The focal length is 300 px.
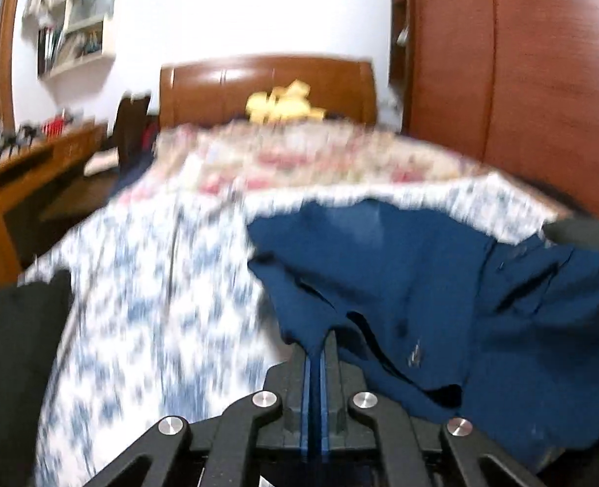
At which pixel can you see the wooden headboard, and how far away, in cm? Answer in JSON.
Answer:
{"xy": [270, 88], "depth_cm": 176.2}

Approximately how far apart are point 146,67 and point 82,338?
1.96 m

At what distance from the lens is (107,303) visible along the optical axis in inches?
15.58

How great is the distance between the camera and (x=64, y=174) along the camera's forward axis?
1.23 metres

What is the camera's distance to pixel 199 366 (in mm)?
296

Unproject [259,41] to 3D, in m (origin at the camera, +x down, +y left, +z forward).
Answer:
(-1.348, 0.284, 1.696)

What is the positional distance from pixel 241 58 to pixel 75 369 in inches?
77.27

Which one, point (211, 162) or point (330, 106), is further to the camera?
point (330, 106)

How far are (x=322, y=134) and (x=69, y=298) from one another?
4.725 ft

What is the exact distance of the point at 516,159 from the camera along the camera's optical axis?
98.3 cm

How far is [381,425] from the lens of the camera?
63 millimetres

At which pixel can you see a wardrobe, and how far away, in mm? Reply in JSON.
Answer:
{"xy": [520, 58], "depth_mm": 807}

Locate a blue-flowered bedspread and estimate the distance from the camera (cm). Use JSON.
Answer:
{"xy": [151, 305], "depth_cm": 39.5}

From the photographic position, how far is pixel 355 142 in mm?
1463

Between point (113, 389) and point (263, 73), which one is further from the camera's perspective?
point (263, 73)

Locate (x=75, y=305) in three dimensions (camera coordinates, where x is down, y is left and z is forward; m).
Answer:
(0.085, 0.342, 0.363)

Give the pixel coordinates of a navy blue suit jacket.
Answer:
(446,290)

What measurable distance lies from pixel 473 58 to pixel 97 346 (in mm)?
1655

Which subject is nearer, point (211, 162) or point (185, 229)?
point (185, 229)

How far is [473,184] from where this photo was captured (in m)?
0.83

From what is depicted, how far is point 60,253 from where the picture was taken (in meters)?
0.53
